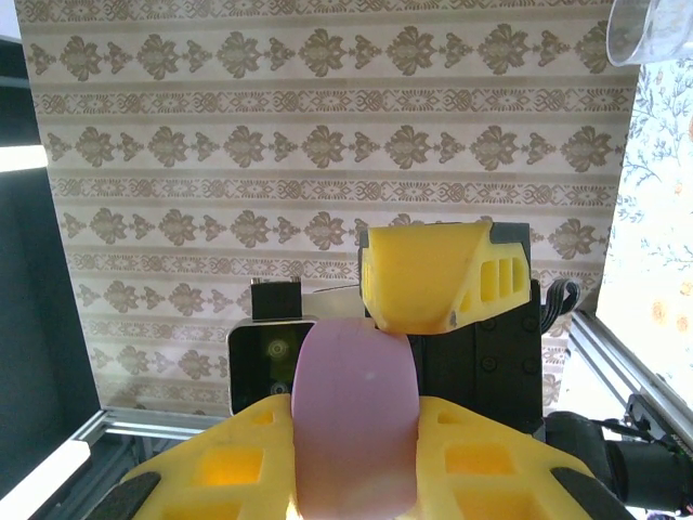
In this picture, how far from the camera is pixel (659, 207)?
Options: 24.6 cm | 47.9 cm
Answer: 47.9 cm
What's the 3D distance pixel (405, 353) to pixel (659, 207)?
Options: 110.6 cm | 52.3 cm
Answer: 52.3 cm
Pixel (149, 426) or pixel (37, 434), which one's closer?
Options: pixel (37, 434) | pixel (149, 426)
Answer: pixel (149, 426)
